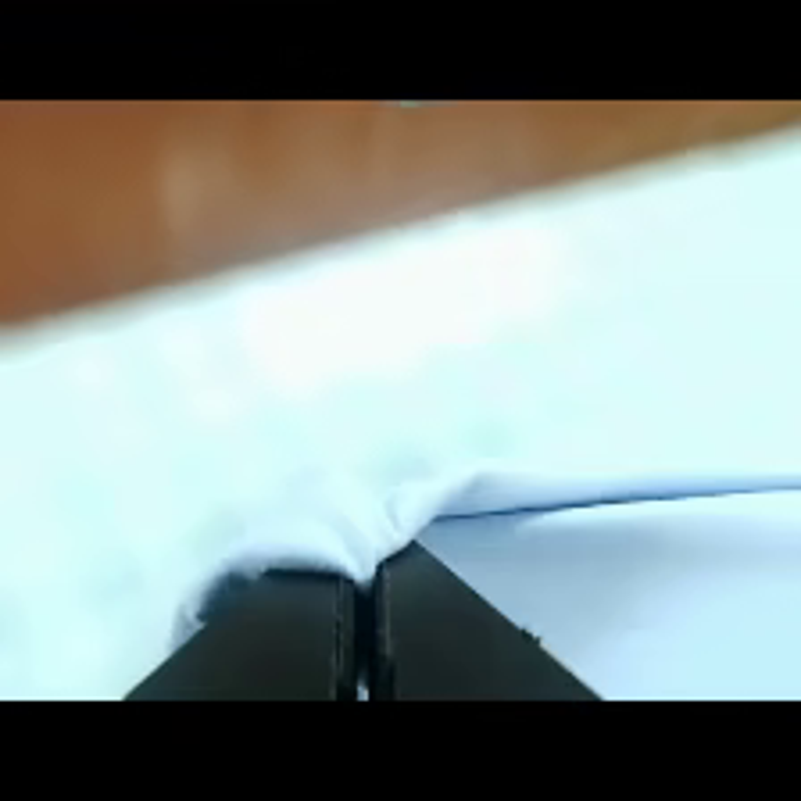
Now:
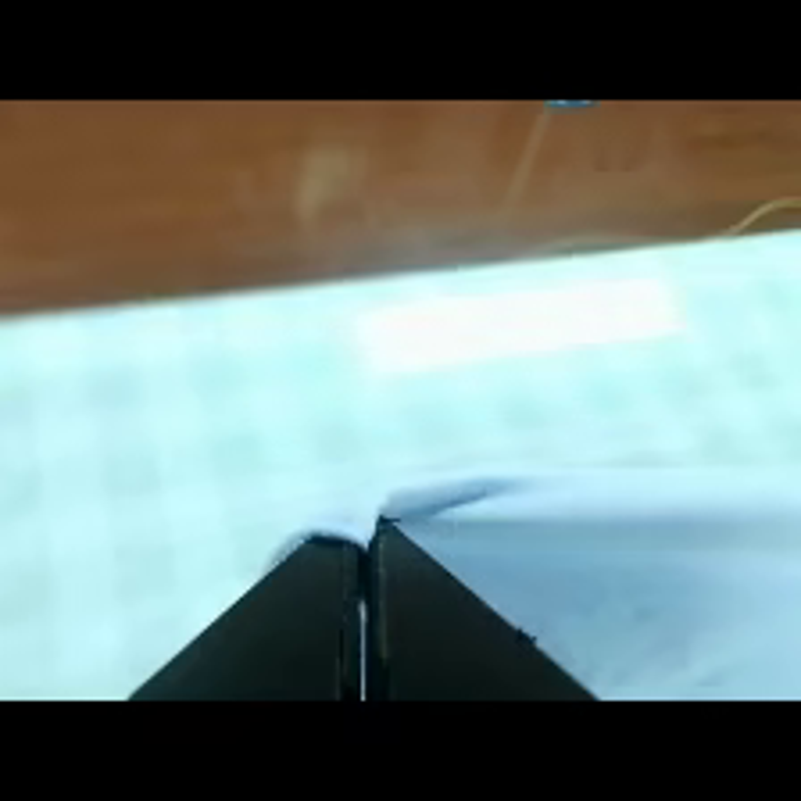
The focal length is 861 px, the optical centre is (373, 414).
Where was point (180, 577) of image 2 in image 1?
[38, 645]
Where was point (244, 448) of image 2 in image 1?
[87, 504]
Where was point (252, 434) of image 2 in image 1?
[92, 488]
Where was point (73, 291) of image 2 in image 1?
out of view
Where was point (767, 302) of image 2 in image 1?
[576, 267]
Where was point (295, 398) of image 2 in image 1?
[131, 444]
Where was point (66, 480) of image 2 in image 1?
out of view
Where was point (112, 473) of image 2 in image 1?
out of view
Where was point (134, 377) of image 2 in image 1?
out of view
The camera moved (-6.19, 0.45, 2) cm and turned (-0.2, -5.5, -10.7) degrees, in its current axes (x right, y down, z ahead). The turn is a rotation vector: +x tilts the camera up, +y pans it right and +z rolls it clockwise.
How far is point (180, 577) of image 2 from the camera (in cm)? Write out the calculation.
In image 1: (38, 645)
Lens distortion: small
Without the rotation = (38, 645) rotated by (0.2, 5.5, 10.7) degrees = (95, 578)
Disparity in x = 95 - 180 = -85 px
Pixels from centre = 95 - 373 = -278 px
Depth = (focal length × move right - pixels from centre × move ahead) / disparity = (861 × (-6.19) - (-278) × 2) / (-85) = (-5329.59 - (-556)) / (-85) = -4773.59 / (-85) = 56.2 cm
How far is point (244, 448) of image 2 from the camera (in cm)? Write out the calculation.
In image 1: (87, 504)
Lens distortion: small
Without the rotation = (87, 504) rotated by (0.2, 5.5, 10.7) degrees = (165, 453)
Disparity in x = 165 - 244 = -79 px
Pixels from centre = 165 - 373 = -208 px
Depth = (focal length × move right - pixels from centre × move ahead) / disparity = (861 × (-6.19) - (-208) × 2) / (-79) = (-5329.59 - (-416)) / (-79) = -4913.59 / (-79) = 62.2 cm
